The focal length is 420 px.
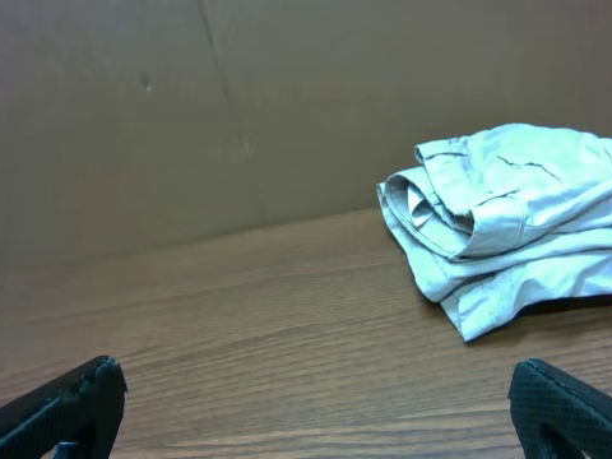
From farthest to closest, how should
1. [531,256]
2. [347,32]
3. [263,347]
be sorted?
[347,32], [263,347], [531,256]

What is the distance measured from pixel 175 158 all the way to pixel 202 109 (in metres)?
0.09

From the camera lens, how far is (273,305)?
0.46 meters

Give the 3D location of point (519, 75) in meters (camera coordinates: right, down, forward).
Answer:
(0.285, -0.205, 0.540)

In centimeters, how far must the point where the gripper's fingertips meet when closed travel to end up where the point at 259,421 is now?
25.4

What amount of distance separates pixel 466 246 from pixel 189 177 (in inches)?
16.62

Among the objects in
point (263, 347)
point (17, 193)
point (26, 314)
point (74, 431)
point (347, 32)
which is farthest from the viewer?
point (17, 193)

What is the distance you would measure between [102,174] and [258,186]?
0.23 m

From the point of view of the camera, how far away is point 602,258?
12.21 inches

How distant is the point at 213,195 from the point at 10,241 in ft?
1.14

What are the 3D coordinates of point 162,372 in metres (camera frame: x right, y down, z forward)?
(-0.136, 0.136, 0.395)

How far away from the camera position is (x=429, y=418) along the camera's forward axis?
0.29 m

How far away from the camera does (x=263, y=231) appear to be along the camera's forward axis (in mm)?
642

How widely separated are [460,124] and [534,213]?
0.28 metres

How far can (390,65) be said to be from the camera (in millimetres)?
536

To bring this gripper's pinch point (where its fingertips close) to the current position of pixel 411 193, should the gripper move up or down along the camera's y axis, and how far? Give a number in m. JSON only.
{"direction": "up", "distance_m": 0.076}

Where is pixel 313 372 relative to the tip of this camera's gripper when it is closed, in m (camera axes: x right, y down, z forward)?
(0.004, 0.088, 0.257)

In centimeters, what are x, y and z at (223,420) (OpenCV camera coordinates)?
(-6.5, 15.1, 32.8)

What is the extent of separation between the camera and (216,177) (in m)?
0.61

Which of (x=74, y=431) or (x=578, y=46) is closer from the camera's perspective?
(x=74, y=431)

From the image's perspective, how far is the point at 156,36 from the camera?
0.52 meters

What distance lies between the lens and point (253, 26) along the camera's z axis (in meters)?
0.51

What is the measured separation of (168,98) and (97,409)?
53.7cm

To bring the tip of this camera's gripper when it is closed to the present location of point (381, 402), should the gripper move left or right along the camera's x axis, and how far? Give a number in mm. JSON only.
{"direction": "right", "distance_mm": 55}

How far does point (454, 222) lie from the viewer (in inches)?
16.05

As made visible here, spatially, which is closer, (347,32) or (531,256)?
(531,256)

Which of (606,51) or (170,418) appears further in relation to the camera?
(606,51)
